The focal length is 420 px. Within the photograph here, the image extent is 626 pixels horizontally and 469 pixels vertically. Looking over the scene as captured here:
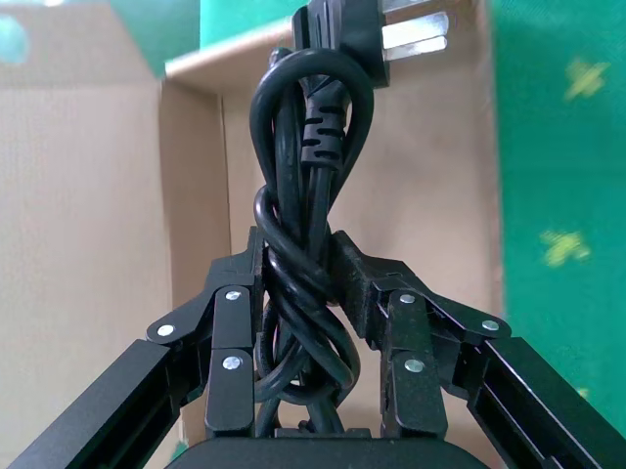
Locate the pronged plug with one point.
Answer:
[370, 29]

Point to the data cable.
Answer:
(306, 253)

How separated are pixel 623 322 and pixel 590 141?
3.88 inches

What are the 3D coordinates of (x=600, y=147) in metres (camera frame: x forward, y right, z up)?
(0.235, 0.144, 0.045)

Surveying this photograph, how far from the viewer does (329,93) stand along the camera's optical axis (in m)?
0.14

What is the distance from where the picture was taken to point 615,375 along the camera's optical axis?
25.4 cm

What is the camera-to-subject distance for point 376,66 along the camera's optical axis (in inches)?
5.59

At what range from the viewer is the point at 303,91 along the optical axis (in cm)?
14.2

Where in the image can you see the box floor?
(437,186)

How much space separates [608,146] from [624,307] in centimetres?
8.6

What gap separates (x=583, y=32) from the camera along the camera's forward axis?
0.23 metres

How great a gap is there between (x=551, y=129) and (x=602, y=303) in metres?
0.10

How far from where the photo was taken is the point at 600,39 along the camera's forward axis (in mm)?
225

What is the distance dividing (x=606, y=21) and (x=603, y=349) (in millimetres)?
169

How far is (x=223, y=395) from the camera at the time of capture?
3.34 inches

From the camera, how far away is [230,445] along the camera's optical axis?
7.0 centimetres

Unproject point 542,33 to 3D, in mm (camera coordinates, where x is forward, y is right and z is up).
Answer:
(235, 117, 104)
